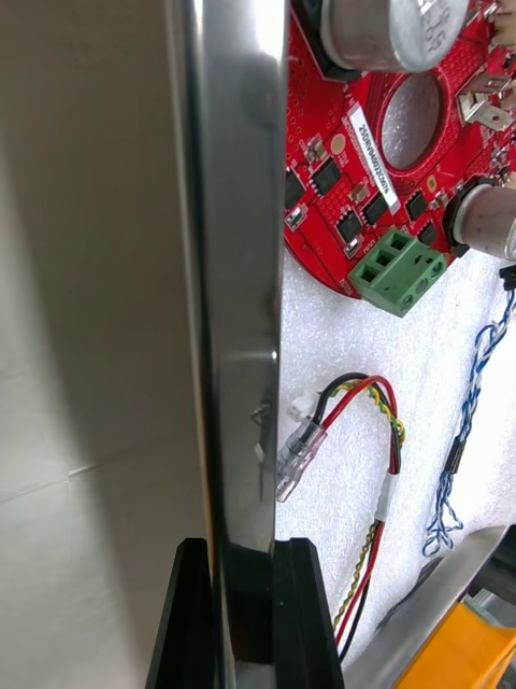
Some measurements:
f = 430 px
How far is pixel (129, 446) to pixel (16, 152) in mm? Leave out the unit.
73
Estimate the camera's range to pixel (16, 152). I need it in mm. Leave out the unit.
76
Find the distance between pixel (117, 375) and the camera. I need it in mm. Leave out the unit.
104
Determine the distance from pixel (46, 215) to pixel (23, 508). I need it in mm. Leave out the unit.
69
Find the distance between pixel (151, 354) and the camera. I need it in mm. Leave out the unit.
108
